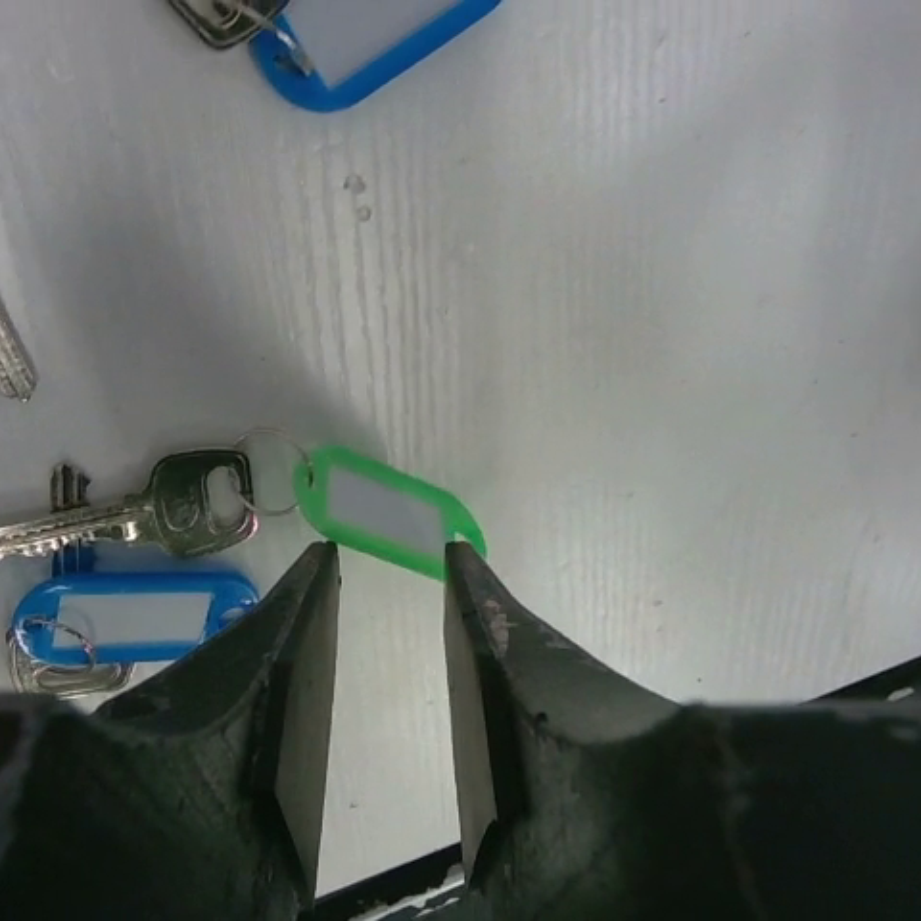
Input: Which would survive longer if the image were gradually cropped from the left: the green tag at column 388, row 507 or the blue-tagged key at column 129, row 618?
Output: the green tag
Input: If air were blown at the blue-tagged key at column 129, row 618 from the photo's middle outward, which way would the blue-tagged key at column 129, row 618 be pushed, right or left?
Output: left
